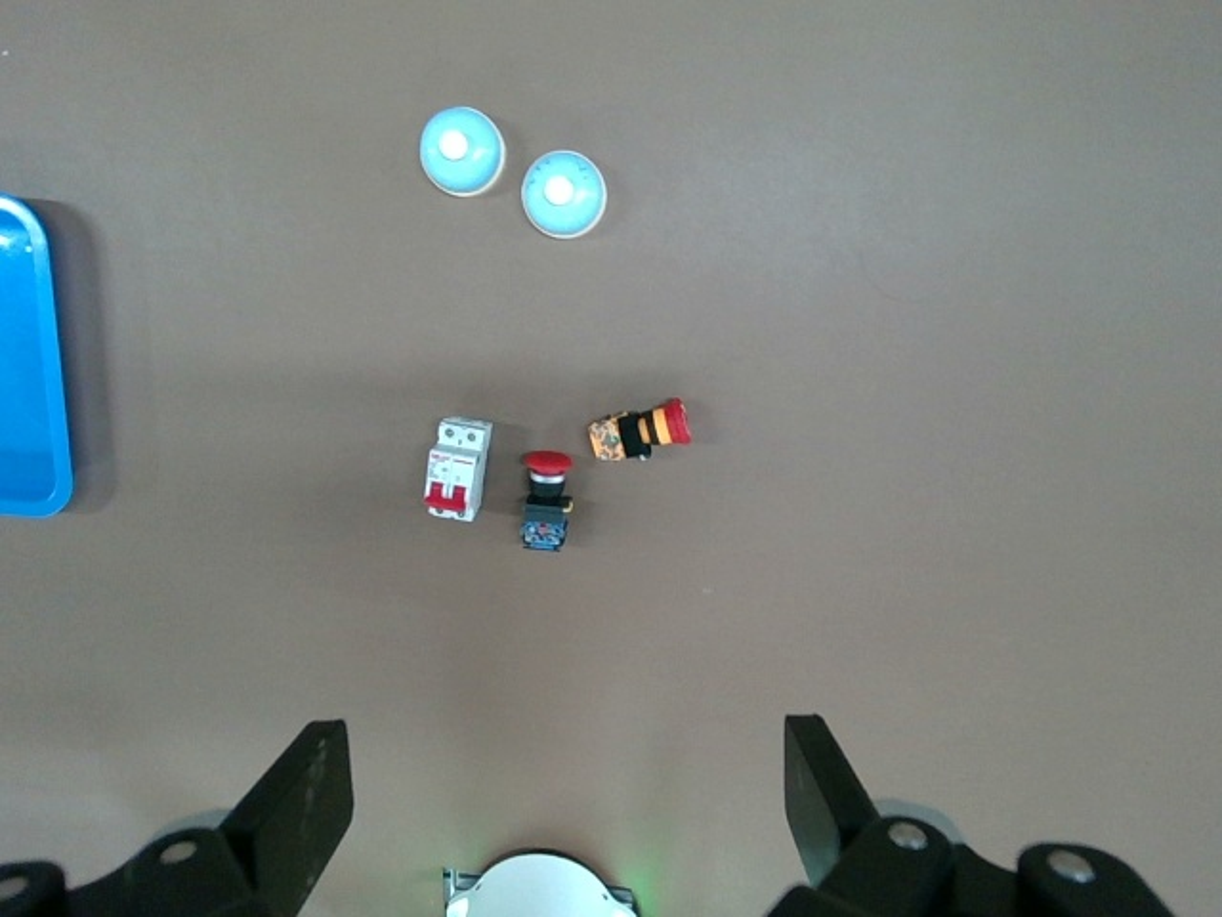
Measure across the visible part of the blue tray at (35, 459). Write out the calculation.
Real size ≈ 24.8 cm
Opposite edges: (36, 216), (36, 516)
Apparent size = 516 - 216 = 300 px
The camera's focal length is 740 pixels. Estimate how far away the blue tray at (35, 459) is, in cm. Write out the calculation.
Distance from the camera = focal length * real size / apparent size = 740 * 24.8 / 300 = 61.2 cm
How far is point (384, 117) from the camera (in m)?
0.565
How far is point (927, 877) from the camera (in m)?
0.096
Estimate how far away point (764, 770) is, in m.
0.689
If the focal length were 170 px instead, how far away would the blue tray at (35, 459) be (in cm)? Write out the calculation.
Distance from the camera = focal length * real size / apparent size = 170 * 24.8 / 300 = 14.1 cm
